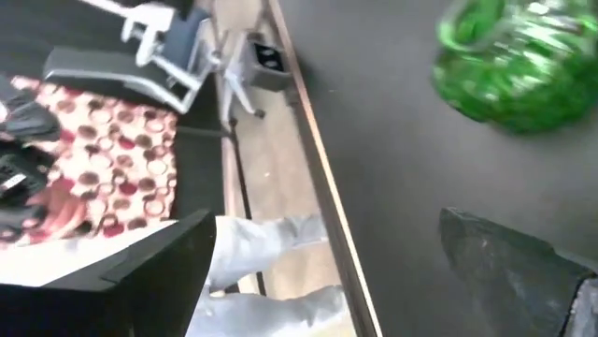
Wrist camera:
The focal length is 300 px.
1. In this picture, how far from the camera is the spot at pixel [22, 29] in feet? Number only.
6.0
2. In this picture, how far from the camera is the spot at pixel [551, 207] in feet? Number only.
0.5
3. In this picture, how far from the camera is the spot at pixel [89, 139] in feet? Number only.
6.2
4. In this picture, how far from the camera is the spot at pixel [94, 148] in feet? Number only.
6.2
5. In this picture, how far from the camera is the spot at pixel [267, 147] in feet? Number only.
6.6
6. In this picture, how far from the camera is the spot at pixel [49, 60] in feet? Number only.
5.5
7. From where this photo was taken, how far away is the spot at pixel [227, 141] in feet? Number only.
8.1
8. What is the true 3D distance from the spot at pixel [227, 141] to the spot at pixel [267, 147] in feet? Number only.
2.0
